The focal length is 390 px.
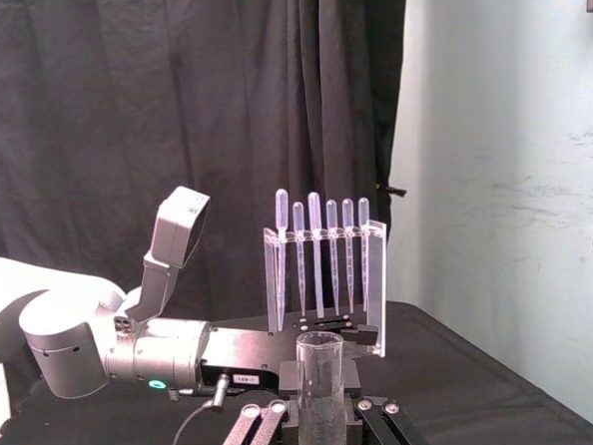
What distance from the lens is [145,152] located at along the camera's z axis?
1.154 meters

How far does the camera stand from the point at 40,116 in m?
1.128

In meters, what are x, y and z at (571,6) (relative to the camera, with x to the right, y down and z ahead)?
(0.478, -0.376, 0.693)

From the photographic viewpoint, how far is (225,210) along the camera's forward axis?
1192mm

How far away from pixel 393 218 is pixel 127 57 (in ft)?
3.292

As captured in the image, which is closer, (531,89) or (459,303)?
(531,89)

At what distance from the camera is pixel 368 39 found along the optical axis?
1.043 m

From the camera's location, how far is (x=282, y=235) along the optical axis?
19.53 inches

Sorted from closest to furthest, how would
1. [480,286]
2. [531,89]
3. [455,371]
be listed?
1. [455,371]
2. [531,89]
3. [480,286]

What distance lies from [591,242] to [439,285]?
523 mm

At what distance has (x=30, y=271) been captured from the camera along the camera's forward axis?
1.214 feet

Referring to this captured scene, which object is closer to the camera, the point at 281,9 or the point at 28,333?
the point at 28,333

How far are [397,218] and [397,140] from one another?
27.3 centimetres

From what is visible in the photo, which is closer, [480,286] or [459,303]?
[480,286]

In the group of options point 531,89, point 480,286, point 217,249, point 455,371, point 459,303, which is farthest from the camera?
point 217,249

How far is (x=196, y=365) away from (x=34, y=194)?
3.673ft

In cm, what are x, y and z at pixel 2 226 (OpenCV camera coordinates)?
(-88.8, 1.3, 117.1)

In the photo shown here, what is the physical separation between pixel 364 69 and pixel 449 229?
51.1 centimetres

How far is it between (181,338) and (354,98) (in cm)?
69.1

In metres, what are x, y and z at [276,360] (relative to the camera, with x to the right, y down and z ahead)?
(-0.017, 0.112, 0.315)

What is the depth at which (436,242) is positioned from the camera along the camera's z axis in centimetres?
117.5

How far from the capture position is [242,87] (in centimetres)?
113.8

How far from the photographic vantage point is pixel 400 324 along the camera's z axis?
26.40 inches
